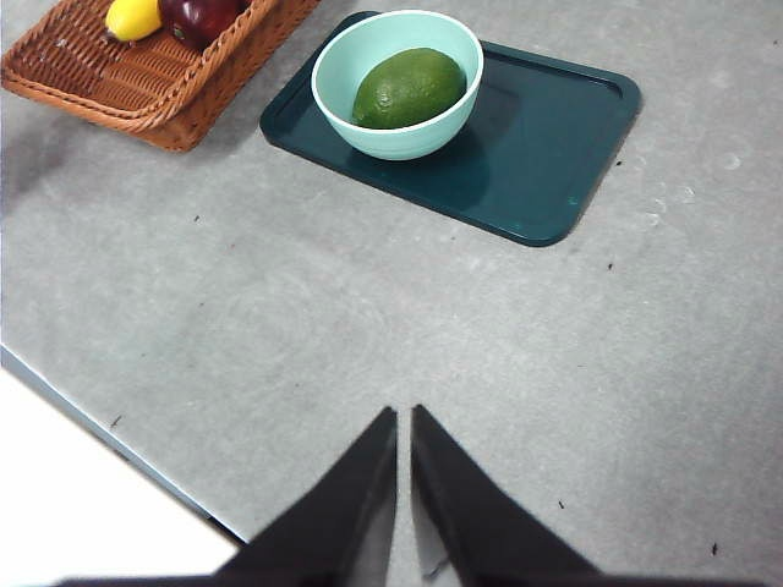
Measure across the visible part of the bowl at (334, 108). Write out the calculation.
Real size ≈ 11.9 cm
Edge pixels: (318, 56), (473, 107)
Size in the image = √((473 − 318)² + (107 − 56)²) = 163 px
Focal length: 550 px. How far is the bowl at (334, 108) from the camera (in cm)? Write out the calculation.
Distance = focal length × real size ÷ size in the image = 550 × 11.9 ÷ 163 = 40.2 cm
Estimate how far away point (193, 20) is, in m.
0.456
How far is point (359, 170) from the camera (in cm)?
41.9
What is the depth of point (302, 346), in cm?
35.8
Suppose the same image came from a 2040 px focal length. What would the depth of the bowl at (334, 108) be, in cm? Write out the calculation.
Distance = focal length × real size ÷ size in the image = 2040 × 11.9 ÷ 163 = 148.9 cm
